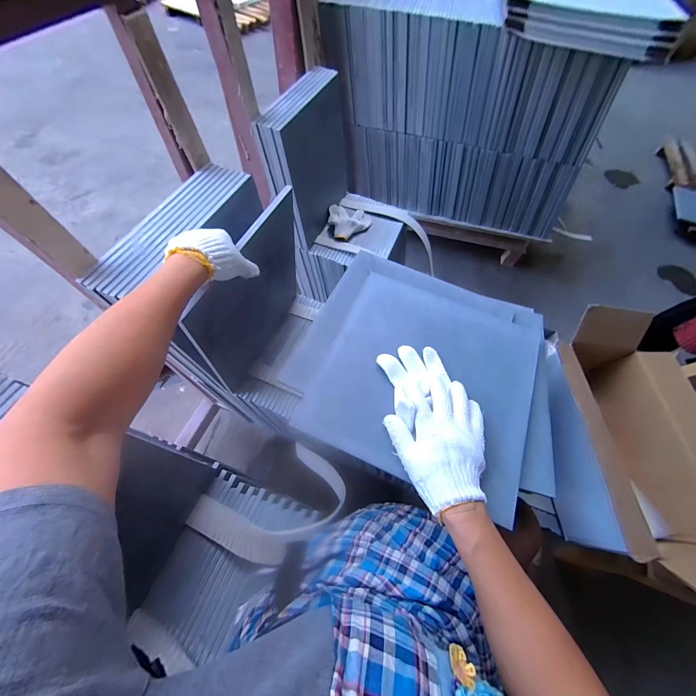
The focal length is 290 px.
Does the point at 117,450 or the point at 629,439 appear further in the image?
the point at 629,439

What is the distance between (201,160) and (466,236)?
1.261m

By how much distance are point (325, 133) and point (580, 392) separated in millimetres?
825

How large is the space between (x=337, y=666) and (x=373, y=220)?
0.963 meters

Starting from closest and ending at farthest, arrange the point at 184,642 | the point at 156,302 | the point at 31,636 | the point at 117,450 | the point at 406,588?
the point at 31,636, the point at 117,450, the point at 156,302, the point at 406,588, the point at 184,642

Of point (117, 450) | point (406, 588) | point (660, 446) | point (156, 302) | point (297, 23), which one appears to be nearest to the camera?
point (117, 450)

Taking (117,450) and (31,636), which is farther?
(117,450)

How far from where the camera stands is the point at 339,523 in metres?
0.487

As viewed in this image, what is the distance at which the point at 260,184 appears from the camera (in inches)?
28.73

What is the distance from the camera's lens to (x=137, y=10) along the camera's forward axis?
376 millimetres

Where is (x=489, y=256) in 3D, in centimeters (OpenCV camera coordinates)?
(74.6, -48.1, 155.2)

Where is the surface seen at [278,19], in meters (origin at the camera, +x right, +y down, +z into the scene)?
(-0.163, -0.771, 0.691)

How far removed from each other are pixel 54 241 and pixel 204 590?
1.857 ft

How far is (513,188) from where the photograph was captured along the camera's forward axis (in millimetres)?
1225

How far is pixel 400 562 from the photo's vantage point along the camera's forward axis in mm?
398

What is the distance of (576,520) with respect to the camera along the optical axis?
20.94 inches

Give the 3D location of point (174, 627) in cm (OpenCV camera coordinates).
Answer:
(-27.9, 44.7, 47.1)

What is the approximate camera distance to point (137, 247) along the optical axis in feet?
1.413

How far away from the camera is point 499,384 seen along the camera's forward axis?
44.9cm

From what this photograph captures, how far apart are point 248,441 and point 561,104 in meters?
1.581

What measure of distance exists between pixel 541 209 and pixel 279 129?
1180 millimetres

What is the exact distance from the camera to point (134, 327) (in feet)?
0.870

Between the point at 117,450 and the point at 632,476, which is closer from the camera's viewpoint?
the point at 117,450
